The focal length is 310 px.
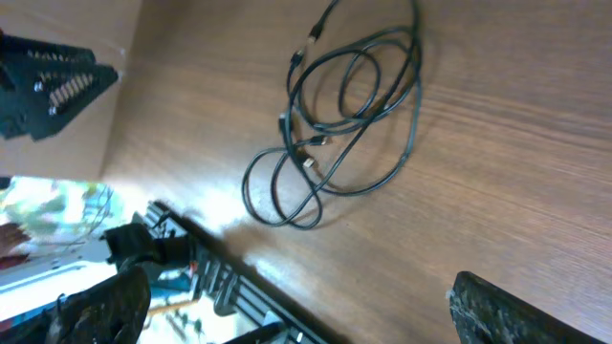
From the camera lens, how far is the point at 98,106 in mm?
888

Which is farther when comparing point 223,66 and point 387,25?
point 223,66

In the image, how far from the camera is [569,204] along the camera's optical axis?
29.3 cm

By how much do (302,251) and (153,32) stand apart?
0.741m

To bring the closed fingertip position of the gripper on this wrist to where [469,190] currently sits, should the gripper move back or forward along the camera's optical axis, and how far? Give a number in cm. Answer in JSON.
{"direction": "forward", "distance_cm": 25.1}

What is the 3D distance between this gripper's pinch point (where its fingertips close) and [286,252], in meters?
0.408

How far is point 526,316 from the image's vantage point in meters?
0.066

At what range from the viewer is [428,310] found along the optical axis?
1.174 feet

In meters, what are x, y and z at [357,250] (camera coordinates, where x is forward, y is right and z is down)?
(0.419, 0.073, 0.108)

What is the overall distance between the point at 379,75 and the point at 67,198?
2.515 meters

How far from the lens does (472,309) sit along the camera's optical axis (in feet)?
0.275

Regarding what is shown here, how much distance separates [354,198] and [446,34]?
236mm

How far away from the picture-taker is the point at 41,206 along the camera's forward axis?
2076 millimetres

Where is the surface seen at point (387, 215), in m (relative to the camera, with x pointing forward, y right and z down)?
(0.399, 0.109, 0.057)

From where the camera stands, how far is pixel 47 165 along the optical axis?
83.6 cm

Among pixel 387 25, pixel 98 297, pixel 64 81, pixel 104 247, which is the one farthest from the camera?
pixel 104 247

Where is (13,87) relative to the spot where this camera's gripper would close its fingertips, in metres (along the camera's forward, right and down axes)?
(0.148, -0.228, -0.101)

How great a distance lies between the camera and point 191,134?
68.1 cm

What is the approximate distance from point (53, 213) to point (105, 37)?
1889mm

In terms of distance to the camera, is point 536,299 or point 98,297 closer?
point 98,297

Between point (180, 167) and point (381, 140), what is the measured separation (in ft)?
1.552

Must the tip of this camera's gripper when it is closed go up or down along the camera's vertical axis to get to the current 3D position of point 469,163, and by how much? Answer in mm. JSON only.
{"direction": "up", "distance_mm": 43}

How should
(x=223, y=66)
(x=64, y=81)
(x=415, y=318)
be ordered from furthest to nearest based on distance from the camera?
(x=223, y=66)
(x=415, y=318)
(x=64, y=81)

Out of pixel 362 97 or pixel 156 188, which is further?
pixel 156 188

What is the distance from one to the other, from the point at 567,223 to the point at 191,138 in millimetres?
640

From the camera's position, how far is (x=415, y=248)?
0.374 metres

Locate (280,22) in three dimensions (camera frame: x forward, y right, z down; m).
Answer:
(0.552, -0.040, -0.266)
